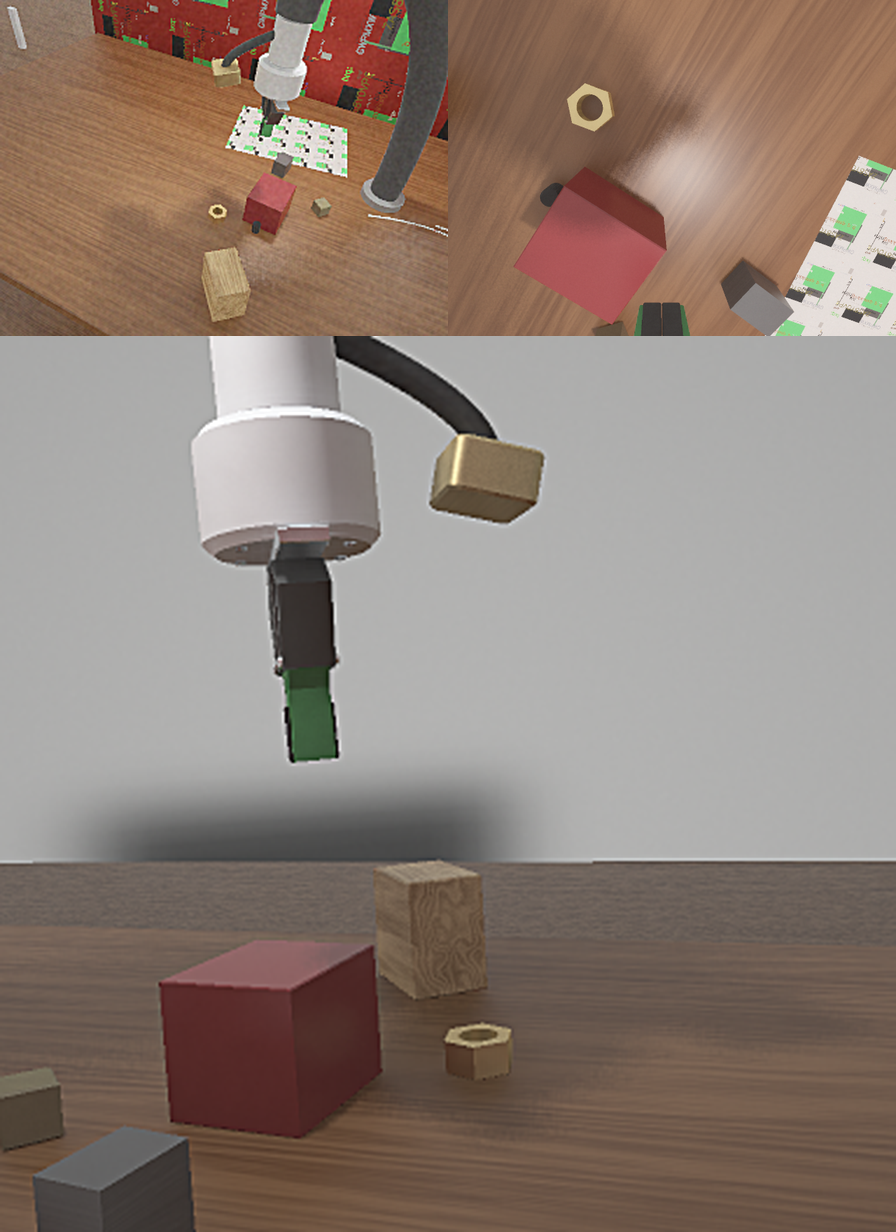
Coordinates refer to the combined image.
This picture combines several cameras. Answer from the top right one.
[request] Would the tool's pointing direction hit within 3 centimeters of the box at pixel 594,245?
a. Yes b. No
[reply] b
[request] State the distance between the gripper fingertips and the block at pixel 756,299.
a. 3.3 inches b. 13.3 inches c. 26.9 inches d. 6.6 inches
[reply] d
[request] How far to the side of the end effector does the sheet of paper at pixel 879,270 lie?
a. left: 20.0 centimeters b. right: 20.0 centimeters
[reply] b
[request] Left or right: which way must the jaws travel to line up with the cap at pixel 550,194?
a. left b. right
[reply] a
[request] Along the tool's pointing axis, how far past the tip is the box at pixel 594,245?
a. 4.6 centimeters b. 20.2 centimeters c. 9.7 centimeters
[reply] c
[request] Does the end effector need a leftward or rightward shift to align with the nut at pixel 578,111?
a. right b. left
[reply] b
